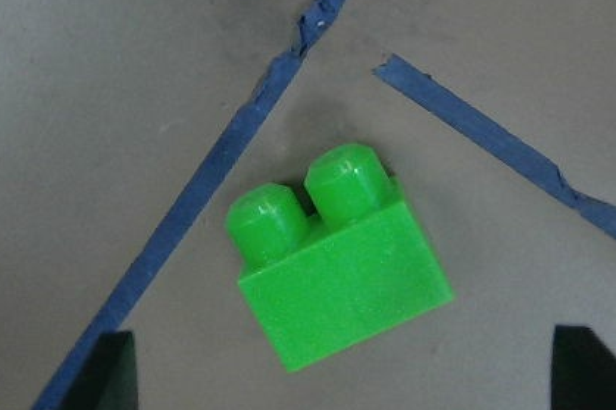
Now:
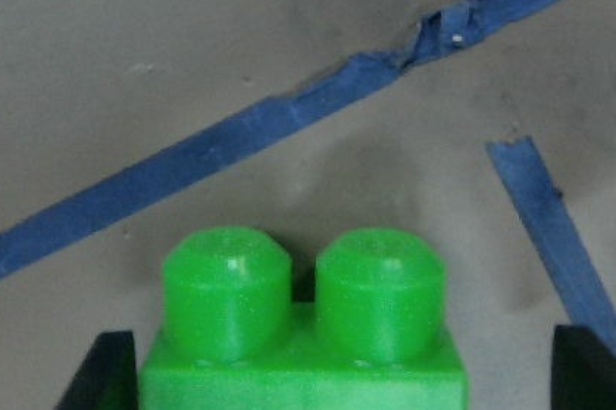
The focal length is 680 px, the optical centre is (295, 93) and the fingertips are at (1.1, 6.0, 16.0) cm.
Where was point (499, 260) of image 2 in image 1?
[414, 131]
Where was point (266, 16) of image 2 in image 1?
[215, 65]
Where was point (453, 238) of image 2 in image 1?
[381, 132]
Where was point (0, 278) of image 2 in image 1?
[151, 280]
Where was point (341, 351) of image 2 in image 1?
[335, 221]
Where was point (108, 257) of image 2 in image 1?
[202, 239]
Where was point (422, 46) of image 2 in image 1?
[305, 36]
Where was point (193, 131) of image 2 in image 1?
[210, 147]
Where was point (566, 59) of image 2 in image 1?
[388, 1]
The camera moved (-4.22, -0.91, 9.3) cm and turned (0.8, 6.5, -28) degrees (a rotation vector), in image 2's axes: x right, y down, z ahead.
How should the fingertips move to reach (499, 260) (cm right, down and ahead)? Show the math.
In image 1: (414, 131)
Lens distortion: small
Corrected for the turn = (414, 131) rotated by (-0.8, -6.5, 28) degrees = (305, 172)
Shift in x = 305 - 499 = -194 px
Pixels from centre = 305 - 295 = 10 px
Depth = (focal length * move right - pixels from centre * move ahead) / shift = (680 * (-4.22) - 10 * 9.3) / (-194) = (-2869.6 - 93) / (-194) = -2962.6 / (-194) = 15.3 cm
Right of the camera = (x - centre x) * depth / focal length = (499 - 295) * 15.3 / 680 = 4.6 cm
Down from the camera = (y - centre y) * depth / focal length = (260 - 93) * 15.3 / 680 = 3.8 cm
Offset = (right, down, depth) - fingertips = (4.6, 3.8, 15.3) - (1.1, 6.0, 16.0) = (3.5, -2.2, -0.7) cm
Between the fingers? no
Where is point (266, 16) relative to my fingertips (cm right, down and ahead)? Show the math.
In image 1: (215, 65)
Lens distortion: small
Corrected for the turn = (215, 65) rotated by (-0.8, -6.5, 28) degrees = (159, 20)
Shift in x = 159 - 266 = -107 px
Pixels from centre = 159 - 295 = -136 px
Depth = (focal length * move right - pixels from centre * move ahead) / shift = (680 * (-4.22) - (-136) * 9.3) / (-107) = (-2869.6 - (-1264.8)) / (-107) = -1604.8 / (-107) = 15.0 cm
Right of the camera = (x - centre x) * depth / focal length = (266 - 295) * 15.0 / 680 = -0.6 cm
Down from the camera = (y - centre y) * depth / focal length = (16 - 93) * 15.0 / 680 = -1.7 cm
Offset = (right, down, depth) - fingertips = (-0.6, -1.7, 15.0) - (1.1, 6.0, 16.0) = (-1.7, -7.7, -1.0) cm
Between the fingers? no
